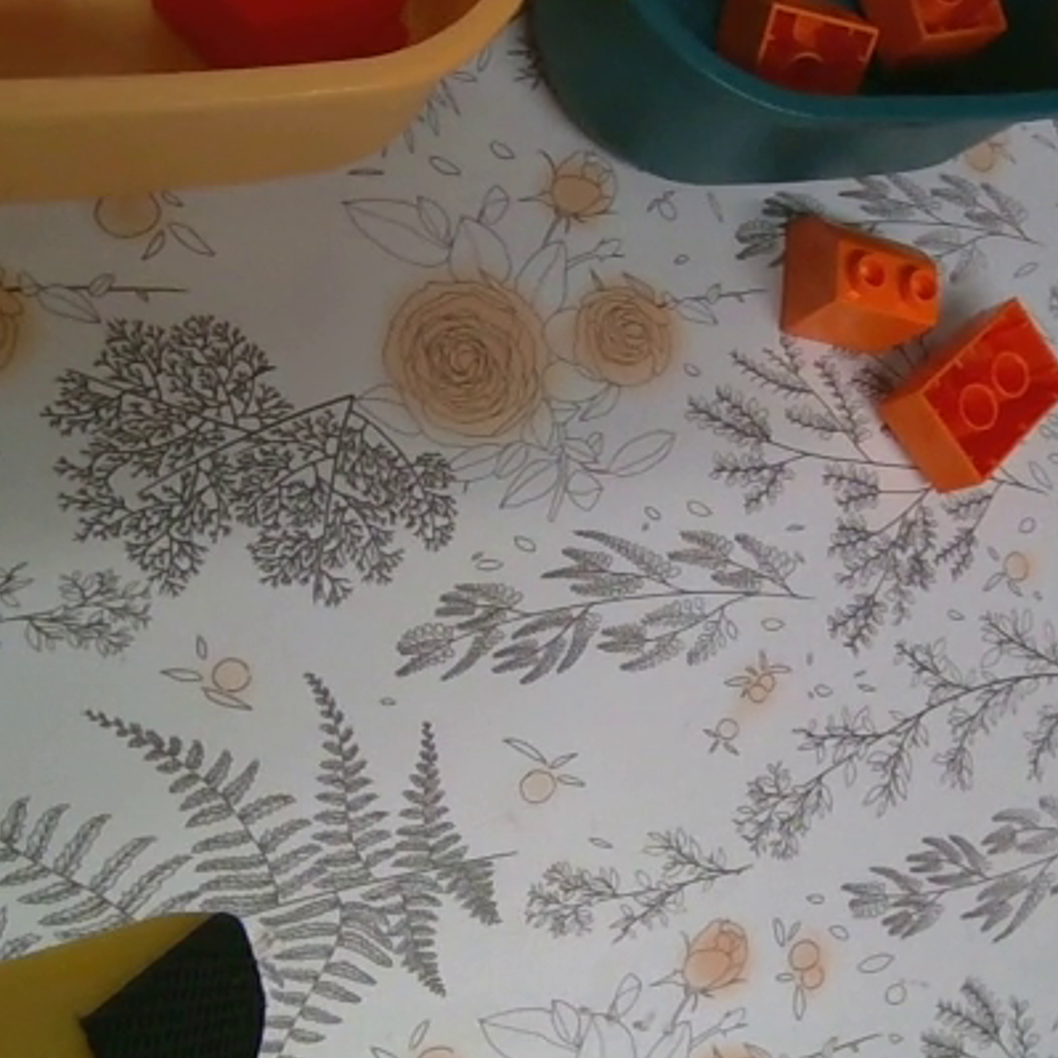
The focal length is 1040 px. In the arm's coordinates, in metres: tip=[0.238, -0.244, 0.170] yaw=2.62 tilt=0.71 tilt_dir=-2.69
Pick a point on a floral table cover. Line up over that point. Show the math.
Floral table cover: at (624, 741)
Spot straight below the gripper: (396, 809)
Gap right in the image ~ 0.055 m
Gap up in the image ~ 0.014 m
Image right, in the arm's axes = (cos(yaw), sin(yaw)) = (cos(2.62), sin(2.62)) = (-0.867, 0.498)
Image up, in the arm's axes = (-sin(yaw), cos(yaw)) = (-0.498, -0.867)
Move = gap right * image right + gap up * image up = 0.055 * (-0.867, 0.498) + 0.014 * (-0.498, -0.867) = (-0.055, 0.015) m
Target = tip + move = (0.238, -0.244) + (-0.055, 0.015) = (0.183, -0.229) m
Distance to move = sqrt((-0.055)**2 + 0.015**2) = 0.057 m
Already lined up (within 0.02 m)? 0.057 >= 0.02, so no
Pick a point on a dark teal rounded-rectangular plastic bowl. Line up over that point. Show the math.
Dark teal rounded-rectangular plastic bowl: at (674, 102)
Spot straight below the gripper: (396, 809)
Gap right in the image ~ 0.048 m
Gap up in the image ~ 0.154 m
Image right, in the arm's axes = (cos(yaw), sin(yaw)) = (cos(2.62), sin(2.62)) = (-0.867, 0.498)
Image up, in the arm's axes = (-sin(yaw), cos(yaw)) = (-0.498, -0.867)
Move = gap right * image right + gap up * image up = 0.048 * (-0.867, 0.498) + 0.154 * (-0.498, -0.867) = (-0.118, -0.110) m
Target = tip + move = (0.238, -0.244) + (-0.118, -0.110) = (0.120, -0.354) m
Distance to move = sqrt((-0.118)**2 + (-0.110)**2) = 0.161 m
Already lined up (within 0.02 m)? 0.161 >= 0.02, so no
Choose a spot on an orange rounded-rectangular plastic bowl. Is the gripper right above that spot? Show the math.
Orange rounded-rectangular plastic bowl: at (147, 115)
Spot straight below the gripper: (396, 809)
Gap right in the image ~ -0.054 m
Gap up in the image ~ 0.119 m
Image right, in the arm's axes = (cos(yaw), sin(yaw)) = (cos(2.62), sin(2.62)) = (-0.867, 0.498)
Image up, in the arm's axes = (-sin(yaw), cos(yaw)) = (-0.498, -0.867)
Move = gap right * image right + gap up * image up = -0.054 * (-0.867, 0.498) + 0.119 * (-0.498, -0.867) = (-0.012, -0.130) m
Target = tip + move = (0.238, -0.244) + (-0.012, -0.130) = (0.226, -0.374) m
Distance to move = sqrt((-0.012)**2 + (-0.130)**2) = 0.131 m
Lined up (within 0.02 m)? 0.131 >= 0.02, so no
